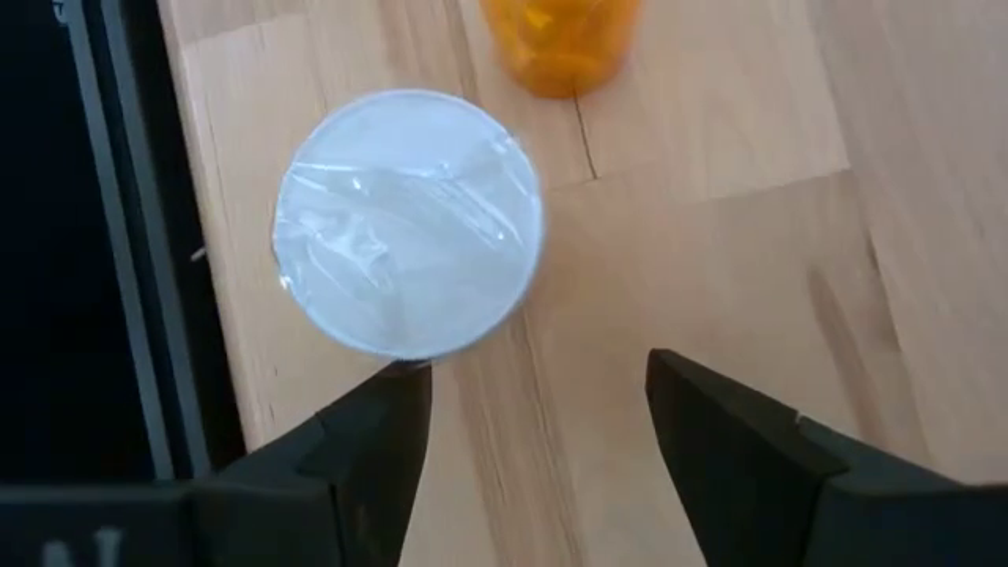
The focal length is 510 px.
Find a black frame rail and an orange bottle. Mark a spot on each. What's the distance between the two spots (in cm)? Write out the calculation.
Black frame rail: pixel (118, 237), depth ≈ 15.9 cm
Orange bottle: pixel (559, 40), depth ≈ 12.2 cm
Offset across the image ≈ 14.2 cm
Depth offset = 15.9 - 12.2 = 3.7 cm
Straight-line distance = √(offset across the image² + depth offset²) = √(14.2² + 3.7²) = 14.7 cm
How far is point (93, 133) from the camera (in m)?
0.16
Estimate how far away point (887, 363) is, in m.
0.13
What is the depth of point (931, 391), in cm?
13.1
